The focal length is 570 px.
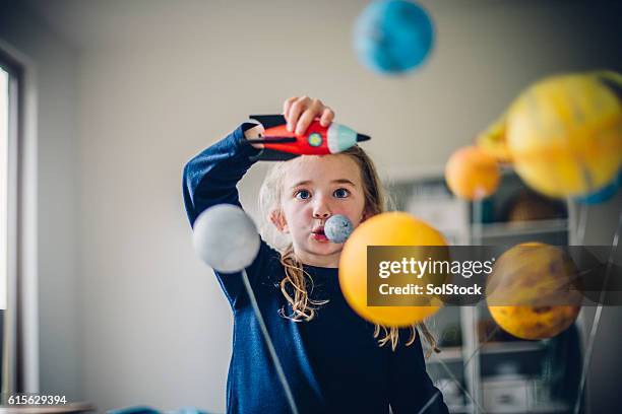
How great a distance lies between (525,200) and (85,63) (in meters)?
1.37

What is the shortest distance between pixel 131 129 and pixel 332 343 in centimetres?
105

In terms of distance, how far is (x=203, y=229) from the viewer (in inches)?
22.9

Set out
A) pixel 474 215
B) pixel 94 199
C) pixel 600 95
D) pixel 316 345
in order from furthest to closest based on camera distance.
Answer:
1. pixel 474 215
2. pixel 94 199
3. pixel 316 345
4. pixel 600 95

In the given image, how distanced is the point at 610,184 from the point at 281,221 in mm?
430

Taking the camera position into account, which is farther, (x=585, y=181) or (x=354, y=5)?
(x=354, y=5)

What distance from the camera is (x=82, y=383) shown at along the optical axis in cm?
146

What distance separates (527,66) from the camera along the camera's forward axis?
1902mm

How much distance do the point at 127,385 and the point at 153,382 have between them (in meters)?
0.07

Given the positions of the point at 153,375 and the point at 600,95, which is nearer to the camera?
the point at 600,95

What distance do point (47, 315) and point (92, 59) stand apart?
25.5 inches

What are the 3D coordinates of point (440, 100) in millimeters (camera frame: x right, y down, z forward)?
(434, -356, 1909)

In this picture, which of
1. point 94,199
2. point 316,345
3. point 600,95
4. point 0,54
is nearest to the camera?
point 600,95

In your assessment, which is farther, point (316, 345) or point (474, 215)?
point (474, 215)

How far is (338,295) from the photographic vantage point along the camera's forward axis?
0.75 m

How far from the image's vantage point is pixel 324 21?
5.27 feet

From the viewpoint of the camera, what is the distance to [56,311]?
1337 millimetres

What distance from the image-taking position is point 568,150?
1.65ft

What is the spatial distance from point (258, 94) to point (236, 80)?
0.07m

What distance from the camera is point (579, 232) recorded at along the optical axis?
172 cm

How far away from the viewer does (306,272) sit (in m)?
0.76

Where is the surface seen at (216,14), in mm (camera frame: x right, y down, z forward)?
(-236, -483, 1429)

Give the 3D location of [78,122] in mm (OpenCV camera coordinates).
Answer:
(-600, -219, 1473)
